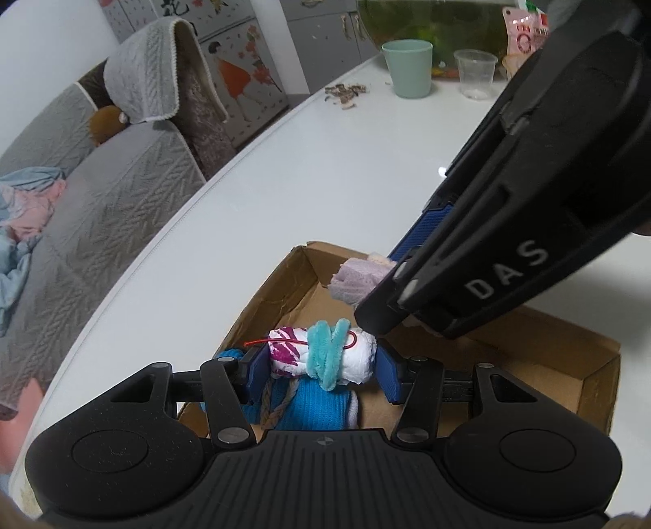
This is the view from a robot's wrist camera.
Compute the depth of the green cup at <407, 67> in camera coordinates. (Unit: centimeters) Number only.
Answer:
33.6
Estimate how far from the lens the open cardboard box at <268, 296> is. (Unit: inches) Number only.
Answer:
7.6
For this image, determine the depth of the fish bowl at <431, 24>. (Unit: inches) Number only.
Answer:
12.9
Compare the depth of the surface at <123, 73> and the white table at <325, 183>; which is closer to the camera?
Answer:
white table at <325, 183>
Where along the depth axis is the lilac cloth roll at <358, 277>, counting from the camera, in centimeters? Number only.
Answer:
11.8
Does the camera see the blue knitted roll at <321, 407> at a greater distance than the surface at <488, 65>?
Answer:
No.
